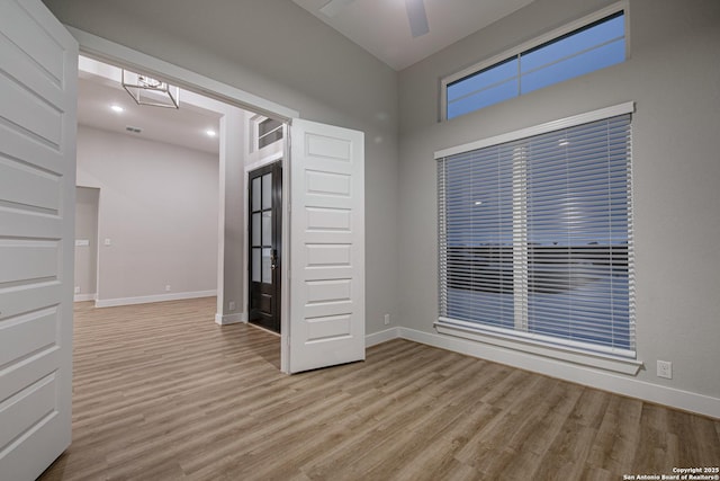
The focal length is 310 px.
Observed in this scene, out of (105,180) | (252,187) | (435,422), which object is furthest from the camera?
(105,180)

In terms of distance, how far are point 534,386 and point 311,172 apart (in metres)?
2.77

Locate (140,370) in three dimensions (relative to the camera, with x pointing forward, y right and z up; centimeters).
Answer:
(300, -213, -125)

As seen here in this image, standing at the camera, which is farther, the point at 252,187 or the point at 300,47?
the point at 252,187

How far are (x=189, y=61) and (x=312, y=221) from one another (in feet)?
5.22

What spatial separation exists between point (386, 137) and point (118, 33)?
279cm

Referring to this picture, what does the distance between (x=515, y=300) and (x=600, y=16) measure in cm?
264

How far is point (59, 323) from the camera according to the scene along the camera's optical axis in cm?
171

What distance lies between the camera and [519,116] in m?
3.11

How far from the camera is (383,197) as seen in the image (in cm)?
399

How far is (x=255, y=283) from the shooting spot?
490cm

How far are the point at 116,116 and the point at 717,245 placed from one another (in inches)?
312

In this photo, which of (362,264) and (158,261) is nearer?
(362,264)

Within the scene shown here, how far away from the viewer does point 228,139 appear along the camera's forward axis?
5.05 m

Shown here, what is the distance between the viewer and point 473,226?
11.4 ft

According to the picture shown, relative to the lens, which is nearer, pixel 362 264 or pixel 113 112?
pixel 362 264

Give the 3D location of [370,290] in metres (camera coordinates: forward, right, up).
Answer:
(3.82, 0.13, -0.61)

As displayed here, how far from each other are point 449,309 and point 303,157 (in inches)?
93.3

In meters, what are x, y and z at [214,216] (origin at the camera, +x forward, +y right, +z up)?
(7.71, -3.62, 0.59)

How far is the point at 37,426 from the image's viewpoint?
5.12ft

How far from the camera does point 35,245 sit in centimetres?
156

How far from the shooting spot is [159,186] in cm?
686

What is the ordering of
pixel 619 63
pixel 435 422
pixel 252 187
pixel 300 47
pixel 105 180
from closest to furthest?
pixel 435 422, pixel 619 63, pixel 300 47, pixel 252 187, pixel 105 180
